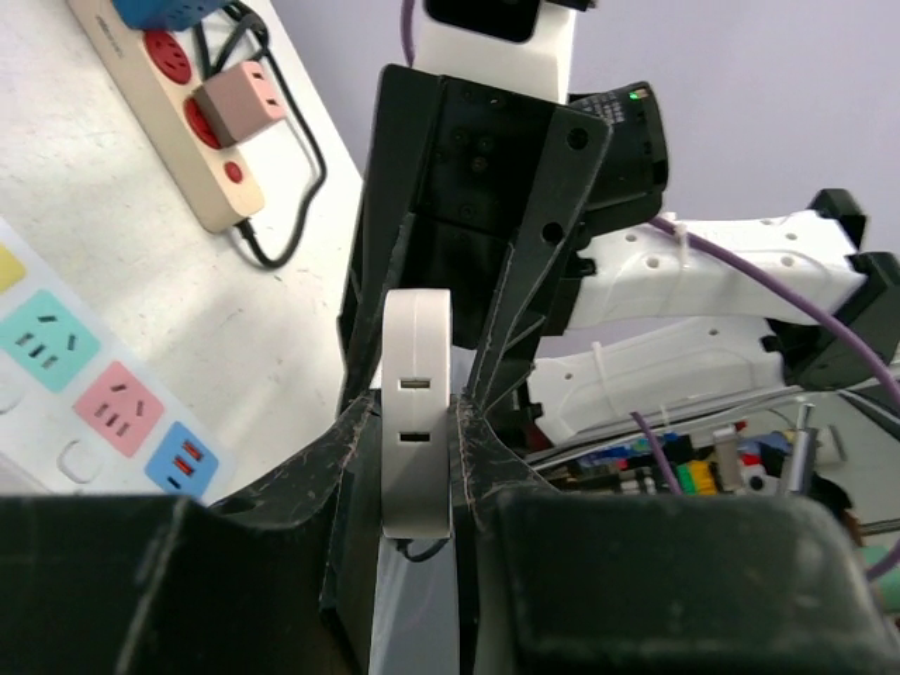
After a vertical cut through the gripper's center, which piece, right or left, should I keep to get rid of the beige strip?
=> Right
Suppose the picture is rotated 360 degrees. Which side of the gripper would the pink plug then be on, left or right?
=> Left
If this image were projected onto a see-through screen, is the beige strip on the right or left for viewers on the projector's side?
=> Left
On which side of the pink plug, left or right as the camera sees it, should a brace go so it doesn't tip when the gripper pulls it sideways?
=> Right
